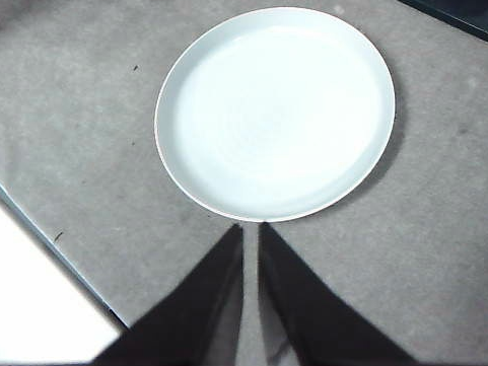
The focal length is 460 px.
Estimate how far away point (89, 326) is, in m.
0.327
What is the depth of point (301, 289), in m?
0.086
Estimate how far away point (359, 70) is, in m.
0.363
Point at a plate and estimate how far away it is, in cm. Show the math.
Pixel: (275, 110)
Endpoints: (155, 114), (394, 114)
Size in pixels = 394 − 155 = 239 px
Physical size ≈ 18.5 cm
Depth = focal length × physical size / size in pixels = 460 × 18.5 / 239 = 35.6 cm
